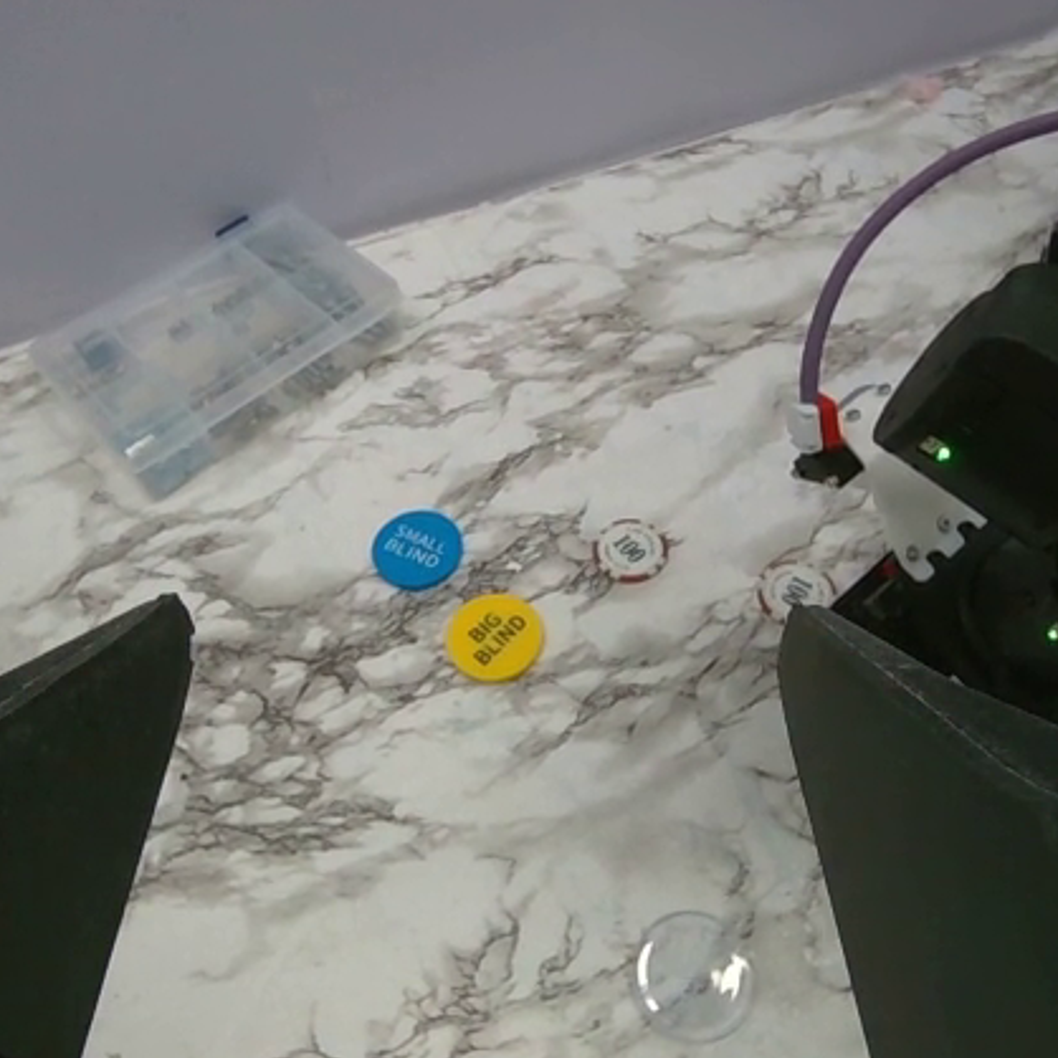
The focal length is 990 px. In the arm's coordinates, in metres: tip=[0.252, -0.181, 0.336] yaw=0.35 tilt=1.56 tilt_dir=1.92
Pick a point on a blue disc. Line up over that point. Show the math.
Blue disc: pixel (413, 545)
Going straight down, the gripper lands at: (560, 1051)
Error right in the image ≈ -0.074 m
Error up in the image ≈ 0.249 m
Image right, in the arm's axes = (cos(yaw), sin(yaw)) = (cos(0.35), sin(0.35)) = (0.939, 0.343)
Image up, in the arm's axes = (-sin(yaw), cos(yaw)) = (-0.343, 0.939)
Move = error right × image right + error up × image up = -0.074 × (0.939, 0.343) + 0.249 × (-0.343, 0.939) = (-0.155, 0.208) m
New position = tip + move = (0.252, -0.181) + (-0.155, 0.208) = (0.097, 0.027) m
Distance to move = √((-0.155)² + 0.208²) = 0.259 m
Lined up to begin with (within 0.02 m)? 0.259 ≥ 0.02, so no
